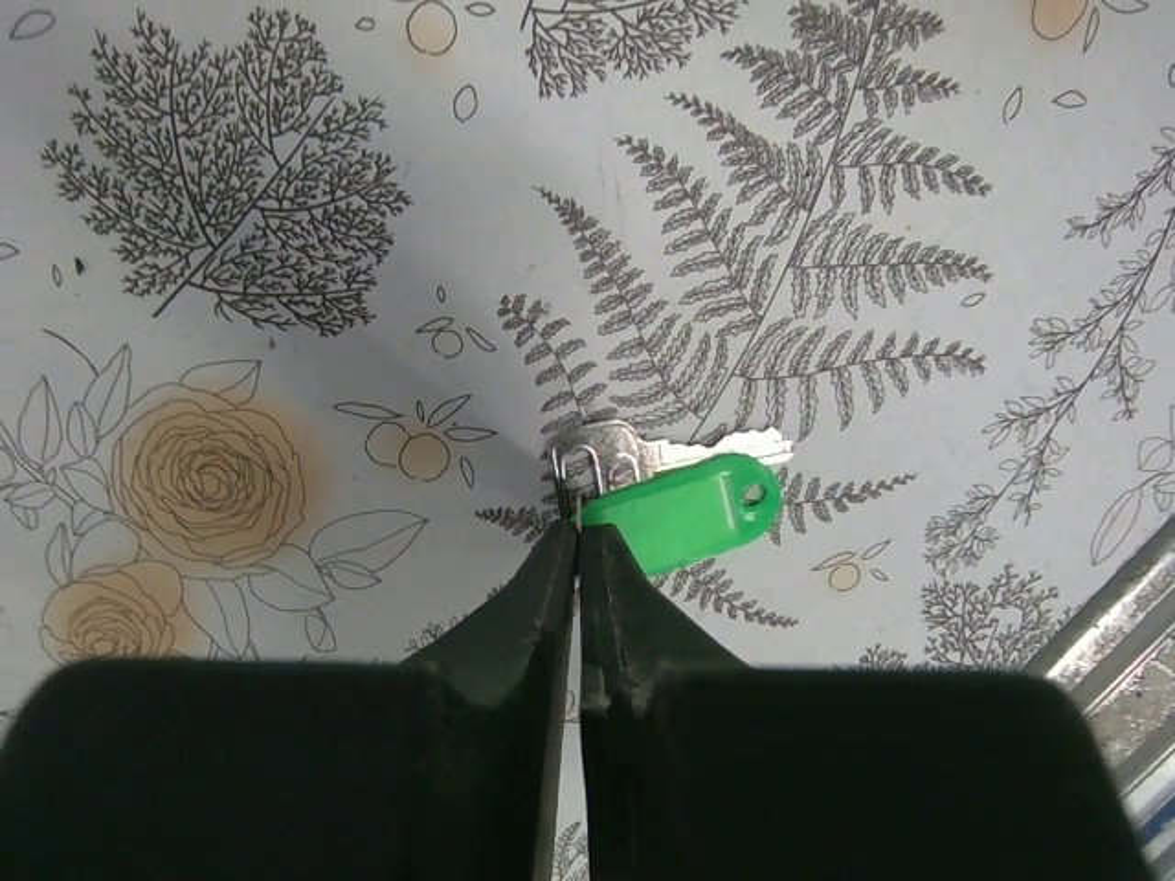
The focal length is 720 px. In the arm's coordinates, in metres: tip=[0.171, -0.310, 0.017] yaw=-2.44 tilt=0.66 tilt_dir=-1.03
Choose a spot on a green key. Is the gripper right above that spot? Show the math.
Green key: at (687, 514)
Spot straight below the gripper: (569, 527)
Offset right in the image ≈ 0.024 m
Offset up in the image ≈ 0.004 m
Image right, in the arm's axes = (cos(yaw), sin(yaw)) = (cos(-2.44), sin(-2.44)) = (-0.764, -0.645)
Image up, in the arm's axes = (-sin(yaw), cos(yaw)) = (0.645, -0.764)
Move = offset right * image right + offset up * image up = 0.024 * (-0.764, -0.645) + 0.004 * (0.645, -0.764) = (-0.016, -0.019) m
Target = tip + move = (0.171, -0.310) + (-0.016, -0.019) = (0.155, -0.329) m
Distance to move = sqrt((-0.016)^2 + (-0.019)^2) = 0.025 m
Lined up (within 0.02 m)? 0.025 >= 0.02, so no
